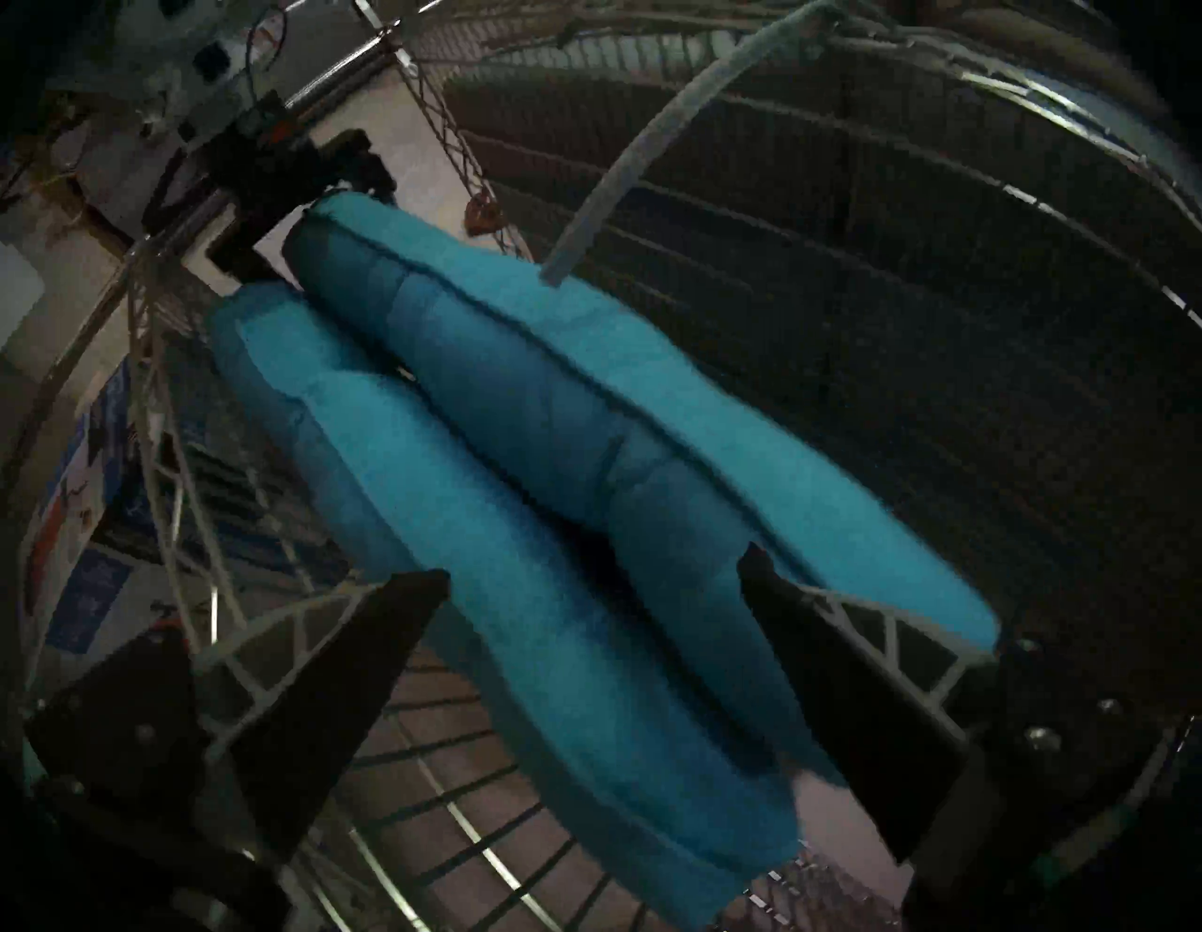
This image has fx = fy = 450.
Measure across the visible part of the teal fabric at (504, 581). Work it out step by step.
True size ≈ 8.0 cm
Edges: (432, 646), (559, 533)
Apparent size = √((559 − 432)² + (646 − 533)²) = 170 px
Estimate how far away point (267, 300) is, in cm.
28.6
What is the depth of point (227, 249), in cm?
27.5
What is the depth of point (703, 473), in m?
0.15
